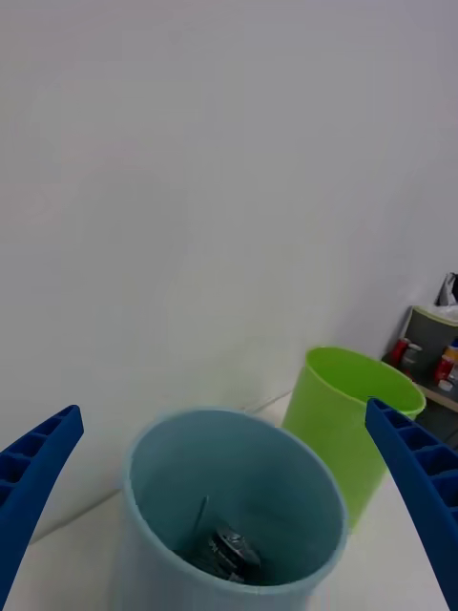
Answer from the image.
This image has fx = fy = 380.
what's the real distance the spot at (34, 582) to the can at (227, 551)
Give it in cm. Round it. 20 centimeters
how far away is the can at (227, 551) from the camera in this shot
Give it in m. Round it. 0.39 meters
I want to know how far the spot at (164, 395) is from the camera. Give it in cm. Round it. 50 centimeters
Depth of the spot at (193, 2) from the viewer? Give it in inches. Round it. 12 inches
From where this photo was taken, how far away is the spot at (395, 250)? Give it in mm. 1033 millimeters
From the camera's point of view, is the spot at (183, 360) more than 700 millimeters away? no
